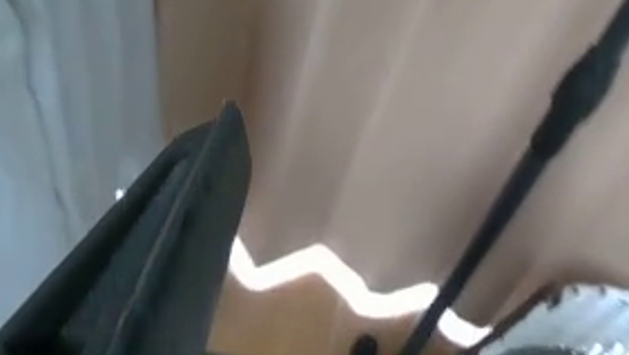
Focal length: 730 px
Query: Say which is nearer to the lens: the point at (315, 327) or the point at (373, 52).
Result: the point at (373, 52)
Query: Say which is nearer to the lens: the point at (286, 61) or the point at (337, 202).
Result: the point at (286, 61)
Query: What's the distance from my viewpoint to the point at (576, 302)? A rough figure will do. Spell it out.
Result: seventy-seven centimetres
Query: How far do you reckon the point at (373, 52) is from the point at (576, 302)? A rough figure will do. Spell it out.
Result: thirty-six centimetres
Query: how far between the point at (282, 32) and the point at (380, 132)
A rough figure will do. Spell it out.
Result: seventeen centimetres
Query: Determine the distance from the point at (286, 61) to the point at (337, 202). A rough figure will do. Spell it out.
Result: twenty-five centimetres
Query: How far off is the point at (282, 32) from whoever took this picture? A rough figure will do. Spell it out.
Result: seventy-eight centimetres
